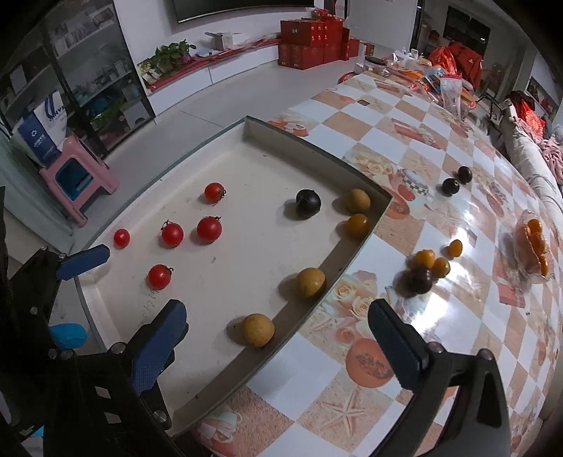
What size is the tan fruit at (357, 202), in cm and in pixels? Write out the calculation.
Real span ≈ 2.6 cm
Endpoints: (348, 192), (366, 211)
Span in the image = sqrt((366 - 348)^2 + (211 - 192)^2) = 26 px
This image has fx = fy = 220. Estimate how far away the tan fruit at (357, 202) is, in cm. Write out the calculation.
Distance from the camera = focal length * real span / span in the image = 220 * 2.6 / 26 = 22.0 cm
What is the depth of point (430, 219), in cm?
21.5
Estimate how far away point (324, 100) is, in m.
0.333
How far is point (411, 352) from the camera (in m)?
0.063
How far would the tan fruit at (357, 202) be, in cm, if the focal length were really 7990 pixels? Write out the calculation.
Distance from the camera = focal length * real span / span in the image = 7990 * 2.6 / 26 = 799.0 cm
